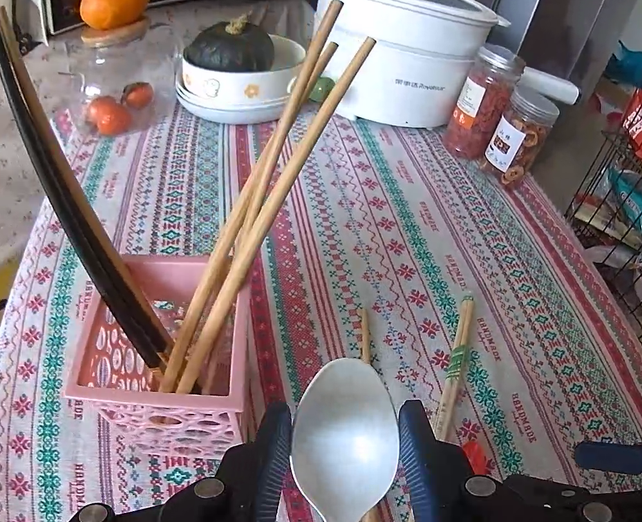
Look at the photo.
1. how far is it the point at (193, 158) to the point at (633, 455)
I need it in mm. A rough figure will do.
Close to 458 millimeters.
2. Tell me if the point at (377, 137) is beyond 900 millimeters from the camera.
no
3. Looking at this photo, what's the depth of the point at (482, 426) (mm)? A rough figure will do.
I'd say 242 millimeters.
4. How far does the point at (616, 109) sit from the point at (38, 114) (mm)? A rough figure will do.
2918 millimeters or so.
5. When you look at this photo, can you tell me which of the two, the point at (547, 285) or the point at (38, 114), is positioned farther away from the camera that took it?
Farther: the point at (547, 285)
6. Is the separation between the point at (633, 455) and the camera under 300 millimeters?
yes
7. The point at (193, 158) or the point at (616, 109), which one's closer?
Pretty sure it's the point at (193, 158).
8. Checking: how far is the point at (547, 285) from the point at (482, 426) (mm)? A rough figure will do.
approx 179 millimeters
